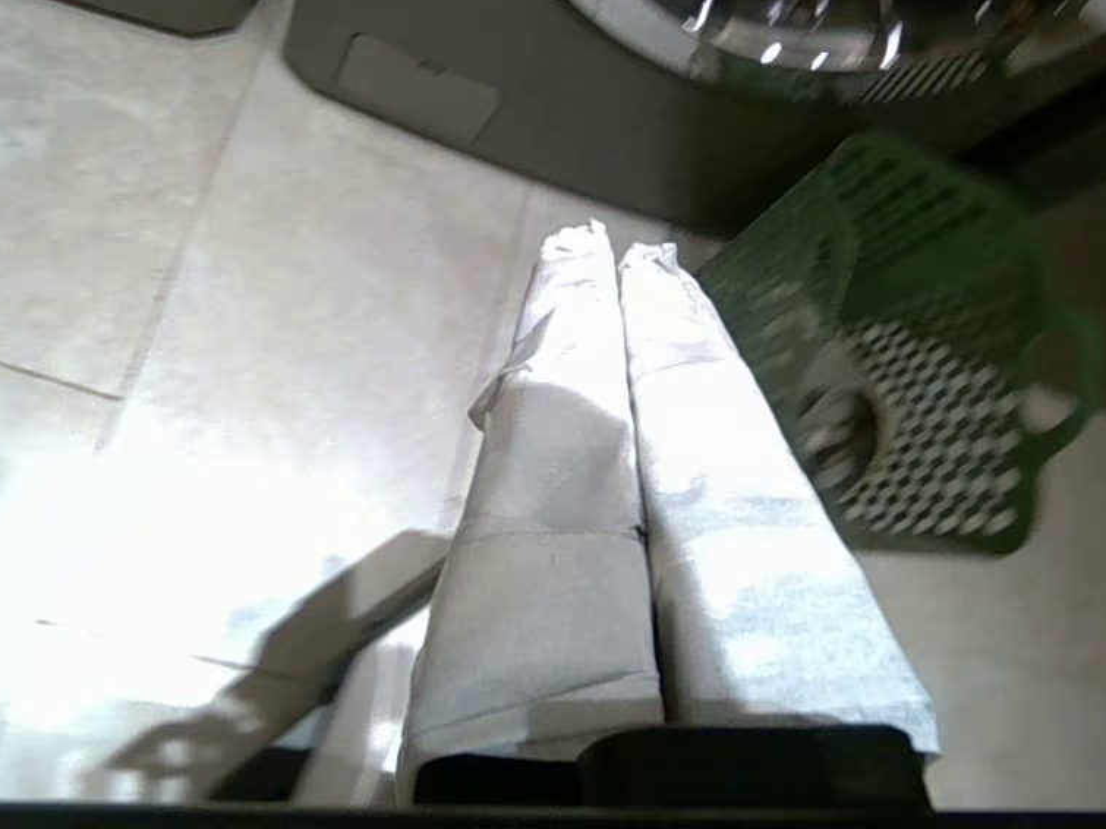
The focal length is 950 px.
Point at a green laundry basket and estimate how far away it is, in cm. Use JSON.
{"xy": [881, 292], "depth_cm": 115.0}
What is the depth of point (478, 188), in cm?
112.2
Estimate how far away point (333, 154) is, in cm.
106.9
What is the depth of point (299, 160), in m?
1.053
